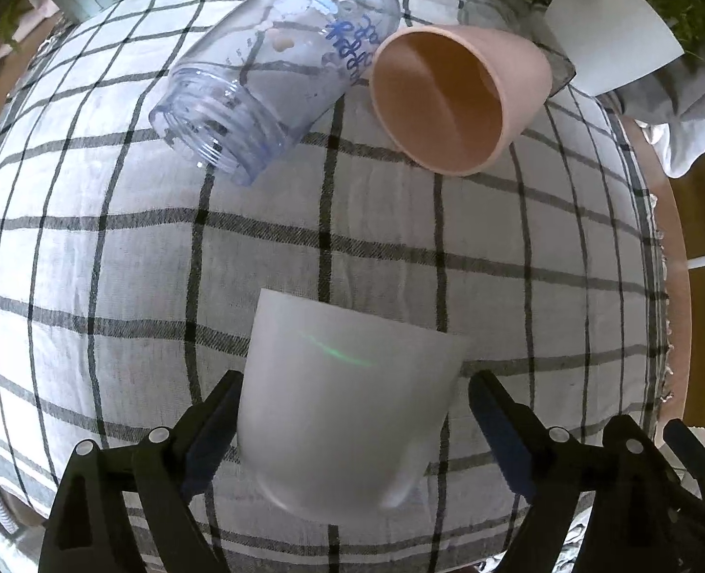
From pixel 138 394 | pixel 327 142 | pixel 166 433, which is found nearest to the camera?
pixel 166 433

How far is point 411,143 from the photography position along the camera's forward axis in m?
0.143

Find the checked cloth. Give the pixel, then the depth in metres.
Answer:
[117,233], 0.115 metres

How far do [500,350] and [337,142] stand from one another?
0.136 metres

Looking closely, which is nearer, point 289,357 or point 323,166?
point 289,357

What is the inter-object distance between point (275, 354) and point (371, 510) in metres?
0.058

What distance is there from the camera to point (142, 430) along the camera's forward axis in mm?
106

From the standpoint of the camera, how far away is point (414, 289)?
0.452 ft

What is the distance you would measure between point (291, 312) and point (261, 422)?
0.034 meters

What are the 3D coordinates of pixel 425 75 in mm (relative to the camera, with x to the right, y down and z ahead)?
(37, -111, 126)

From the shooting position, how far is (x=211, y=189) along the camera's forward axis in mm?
127

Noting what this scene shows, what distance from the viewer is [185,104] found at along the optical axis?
0.076 m

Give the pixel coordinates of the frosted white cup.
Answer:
(347,400)

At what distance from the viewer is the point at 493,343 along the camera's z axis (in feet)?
0.466

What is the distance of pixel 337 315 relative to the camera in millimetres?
69

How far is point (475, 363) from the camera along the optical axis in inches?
5.47

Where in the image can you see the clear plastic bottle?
(274,73)

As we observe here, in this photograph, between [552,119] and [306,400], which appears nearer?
[306,400]

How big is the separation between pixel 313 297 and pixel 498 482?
149 millimetres

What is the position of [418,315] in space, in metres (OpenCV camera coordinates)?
(0.031, 0.013, 0.137)

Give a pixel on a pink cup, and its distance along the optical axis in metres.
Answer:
[459,102], 0.135 metres
